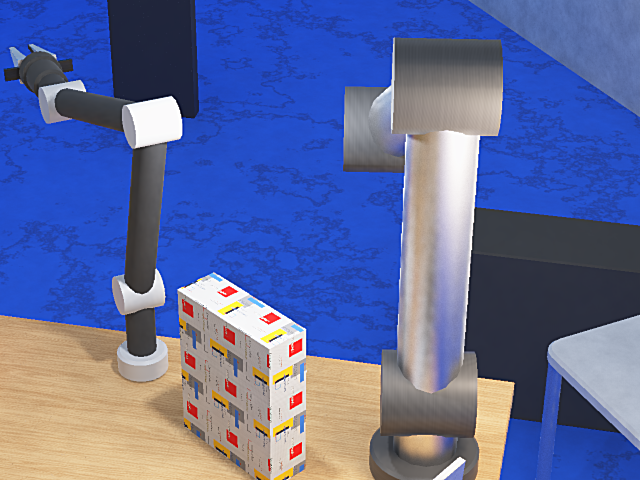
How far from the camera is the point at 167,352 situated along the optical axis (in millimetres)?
2098

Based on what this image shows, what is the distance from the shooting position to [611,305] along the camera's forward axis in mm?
3128

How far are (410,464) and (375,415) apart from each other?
15.2cm

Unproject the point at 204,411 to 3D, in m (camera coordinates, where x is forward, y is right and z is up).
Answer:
(1.948, -0.149, -0.221)

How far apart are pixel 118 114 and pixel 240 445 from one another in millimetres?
443

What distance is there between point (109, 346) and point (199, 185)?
2.079 m

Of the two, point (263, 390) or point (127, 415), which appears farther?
point (127, 415)

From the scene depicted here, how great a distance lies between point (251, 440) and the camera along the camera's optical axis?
6.191ft

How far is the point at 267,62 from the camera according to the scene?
4908 millimetres

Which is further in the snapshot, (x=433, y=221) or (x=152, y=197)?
(x=152, y=197)

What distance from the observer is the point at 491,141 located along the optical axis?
4452 mm

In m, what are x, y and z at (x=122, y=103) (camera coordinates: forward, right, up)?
(1.876, -0.245, 0.170)

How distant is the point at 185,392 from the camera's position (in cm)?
196.7

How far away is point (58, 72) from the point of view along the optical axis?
2.198m

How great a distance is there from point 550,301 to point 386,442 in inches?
51.15

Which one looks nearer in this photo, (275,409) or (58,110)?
(275,409)

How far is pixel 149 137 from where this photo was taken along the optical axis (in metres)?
1.791
